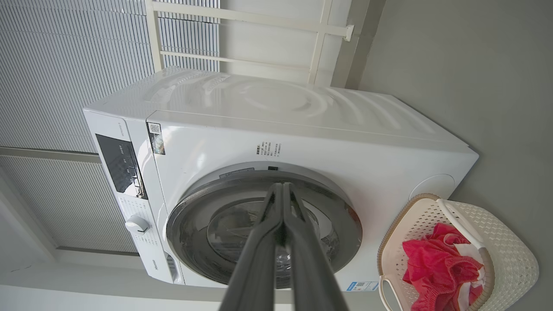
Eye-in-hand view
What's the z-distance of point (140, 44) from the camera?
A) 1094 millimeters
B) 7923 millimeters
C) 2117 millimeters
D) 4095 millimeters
A
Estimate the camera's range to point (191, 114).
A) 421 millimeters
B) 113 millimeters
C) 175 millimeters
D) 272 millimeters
A
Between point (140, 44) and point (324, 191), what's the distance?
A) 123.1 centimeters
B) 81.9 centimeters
A
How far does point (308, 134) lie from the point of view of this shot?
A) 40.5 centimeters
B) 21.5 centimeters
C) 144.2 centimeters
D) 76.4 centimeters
A
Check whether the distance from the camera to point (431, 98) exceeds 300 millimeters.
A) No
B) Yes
B
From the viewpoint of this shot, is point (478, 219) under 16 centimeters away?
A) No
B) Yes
A
